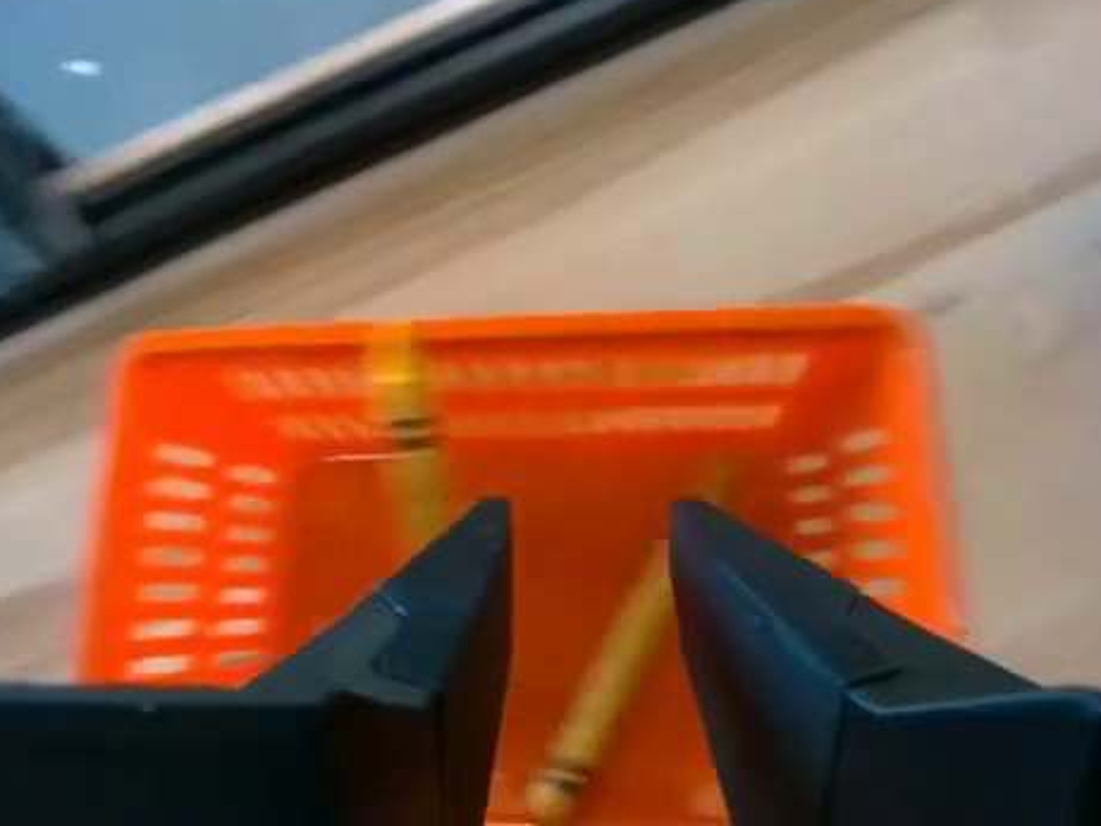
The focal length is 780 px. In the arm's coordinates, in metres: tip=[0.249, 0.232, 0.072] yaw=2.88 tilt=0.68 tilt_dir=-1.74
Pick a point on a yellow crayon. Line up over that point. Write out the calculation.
Yellow crayon: at (605, 679)
Going straight down, the gripper lands at: (600, 588)
Offset right in the picture ≈ 0.001 m
Offset up in the picture ≈ -0.020 m
Picture right, in the arm's axes = (cos(yaw), sin(yaw)) = (cos(2.88), sin(2.88)) = (-0.966, 0.259)
Picture up, in the arm's axes = (-sin(yaw), cos(yaw)) = (-0.259, -0.966)
Move = offset right * picture right + offset up * picture up = 0.001 * (-0.966, 0.259) + (-0.020) * (-0.259, -0.966) = (0.004, 0.020) m
Goal = tip + move = (0.249, 0.232) + (0.004, 0.020) = (0.253, 0.252) m
Distance to move = sqrt(0.004^2 + 0.020^2) = 0.02040 m
Lined up already (within 0.02 m)? 0.02040 >= 0.02, so no
